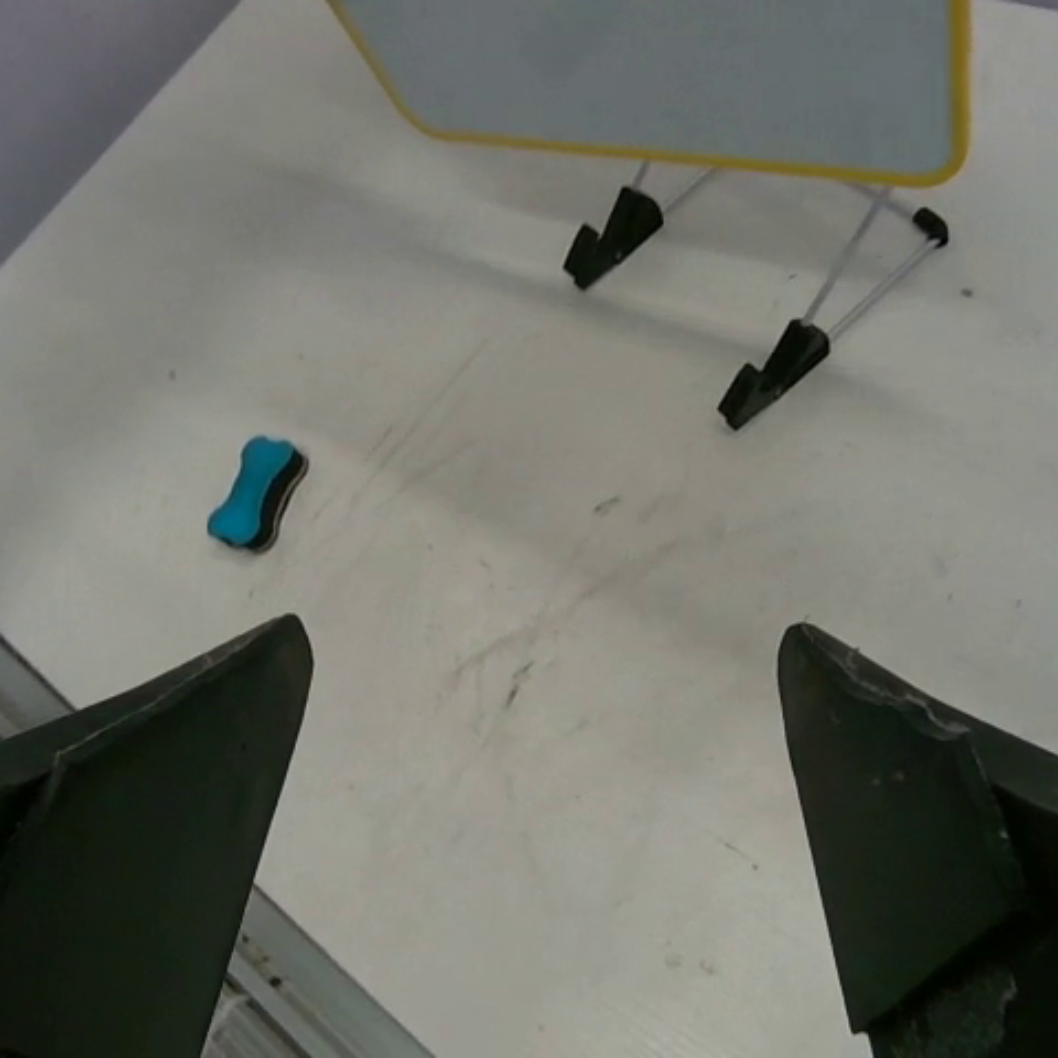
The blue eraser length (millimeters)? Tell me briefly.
The estimated length of the blue eraser is 72 mm.
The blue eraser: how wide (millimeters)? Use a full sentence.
The physical width of the blue eraser comes out to 35 mm.
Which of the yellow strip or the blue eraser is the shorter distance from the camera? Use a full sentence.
Looking at the yellow strip and the blue eraser, the camera sits closer to the yellow strip.
